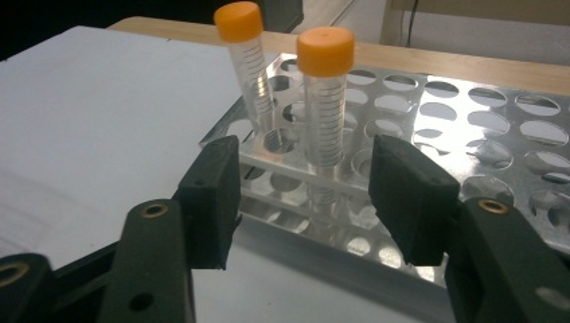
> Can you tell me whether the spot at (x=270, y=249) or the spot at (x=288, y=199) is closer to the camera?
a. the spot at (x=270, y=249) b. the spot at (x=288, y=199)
b
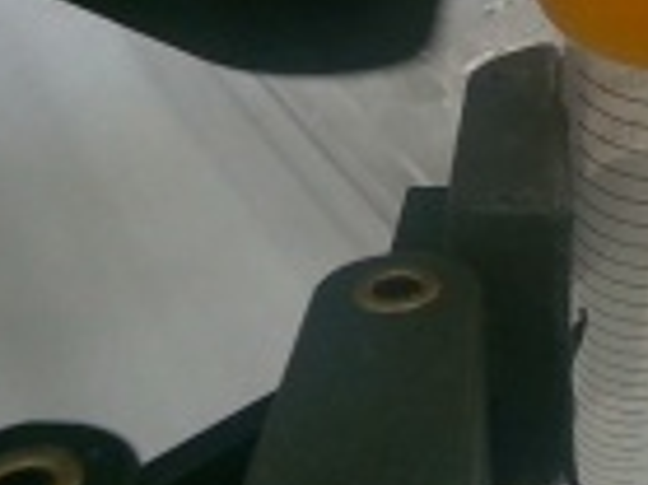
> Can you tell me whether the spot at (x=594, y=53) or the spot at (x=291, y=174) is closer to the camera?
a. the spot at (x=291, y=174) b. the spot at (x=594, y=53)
b
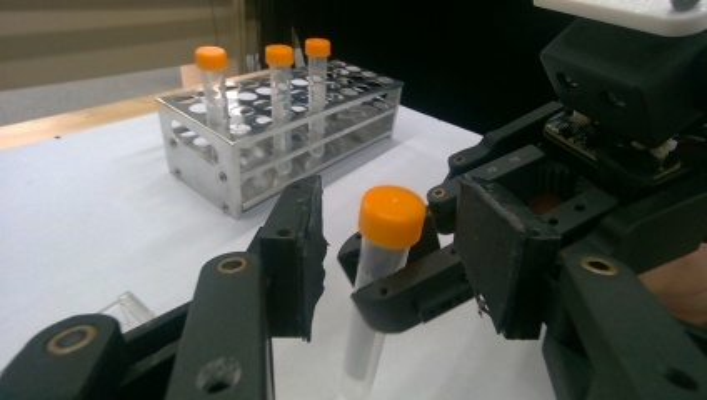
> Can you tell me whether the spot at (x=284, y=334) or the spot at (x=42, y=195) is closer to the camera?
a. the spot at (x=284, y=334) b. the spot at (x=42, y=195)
a
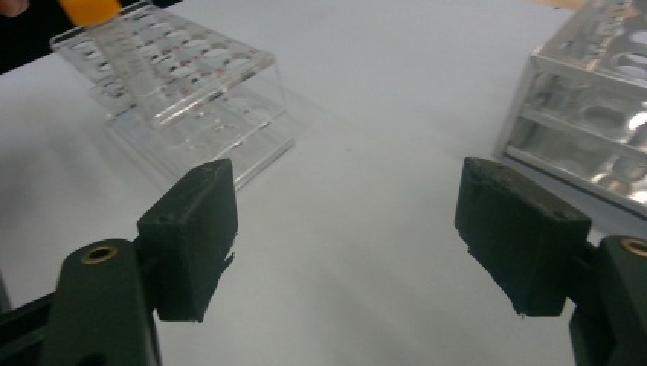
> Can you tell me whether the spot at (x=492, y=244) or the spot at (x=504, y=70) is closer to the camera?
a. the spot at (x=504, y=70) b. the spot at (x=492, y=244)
b
